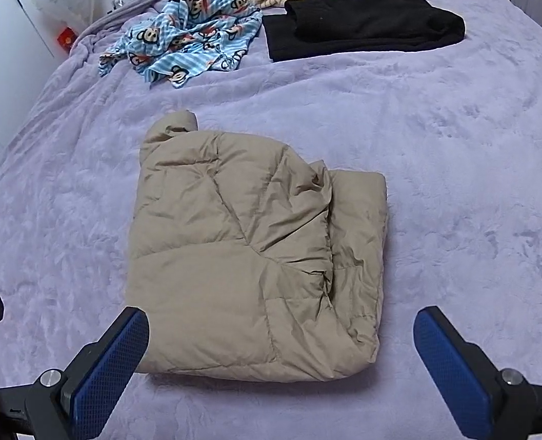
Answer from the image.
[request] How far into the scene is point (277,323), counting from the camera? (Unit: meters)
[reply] About 0.268 meters
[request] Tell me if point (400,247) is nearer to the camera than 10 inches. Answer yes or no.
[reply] No
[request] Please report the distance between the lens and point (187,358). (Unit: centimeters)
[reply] About 26.7 centimeters
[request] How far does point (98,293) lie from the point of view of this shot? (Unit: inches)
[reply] About 17.4 inches
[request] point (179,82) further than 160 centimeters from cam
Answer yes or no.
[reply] No
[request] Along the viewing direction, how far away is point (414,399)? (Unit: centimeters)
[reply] About 28.6 centimeters
